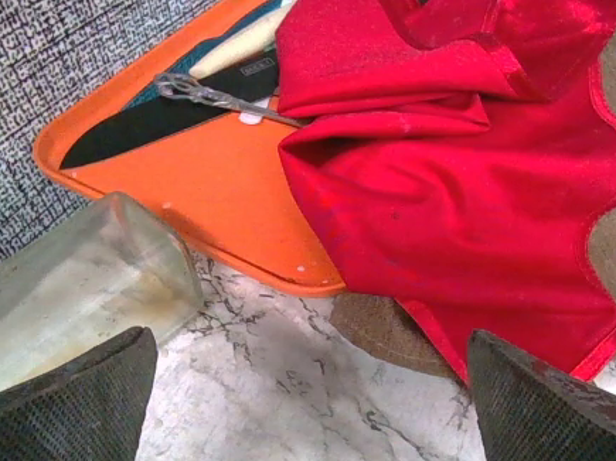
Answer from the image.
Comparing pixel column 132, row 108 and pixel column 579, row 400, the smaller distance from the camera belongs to pixel column 579, row 400.
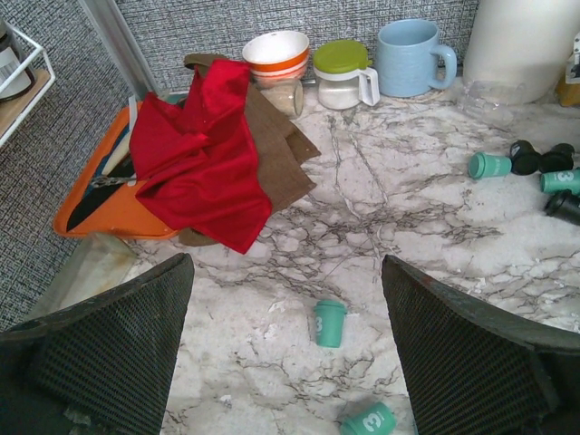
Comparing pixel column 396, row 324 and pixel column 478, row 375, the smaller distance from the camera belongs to pixel column 478, row 375.
